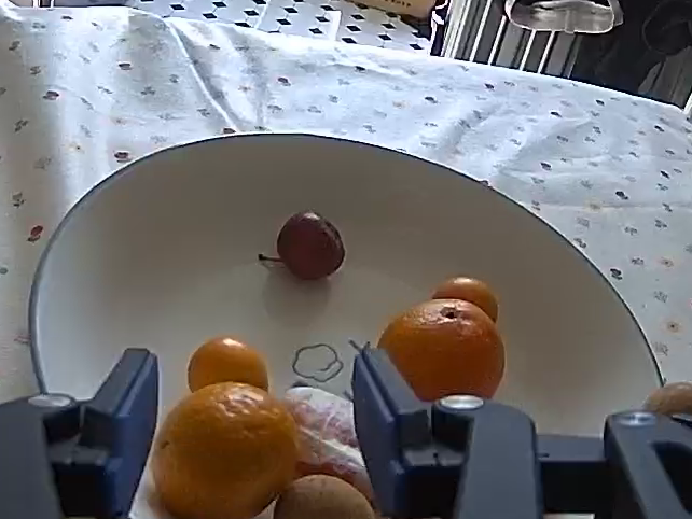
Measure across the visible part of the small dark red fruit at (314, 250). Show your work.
Real size ≈ 2.6 cm
Edges: (284, 223), (335, 270)
Size in pixels = √((335 - 284)² + (270 - 223)²) = 69 px
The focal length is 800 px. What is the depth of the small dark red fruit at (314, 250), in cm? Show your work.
Depth = focal length · real size / size in pixels = 800 · 2.6 / 69 = 30.1 cm
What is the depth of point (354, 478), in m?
0.209
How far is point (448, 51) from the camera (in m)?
1.297
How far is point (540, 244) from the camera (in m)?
0.297
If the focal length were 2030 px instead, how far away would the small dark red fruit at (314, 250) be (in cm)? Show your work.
Depth = focal length · real size / size in pixels = 2030 · 2.6 / 69 = 76.5 cm
